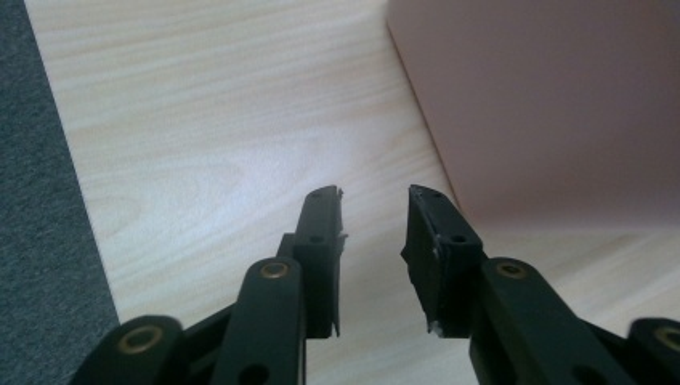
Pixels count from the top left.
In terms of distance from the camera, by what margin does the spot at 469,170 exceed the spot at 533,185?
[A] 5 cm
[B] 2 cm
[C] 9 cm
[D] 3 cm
D
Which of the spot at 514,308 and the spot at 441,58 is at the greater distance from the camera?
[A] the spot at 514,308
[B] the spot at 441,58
B
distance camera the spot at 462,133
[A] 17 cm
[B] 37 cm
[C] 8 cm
A
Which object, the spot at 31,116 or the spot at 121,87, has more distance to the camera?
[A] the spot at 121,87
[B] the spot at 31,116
B
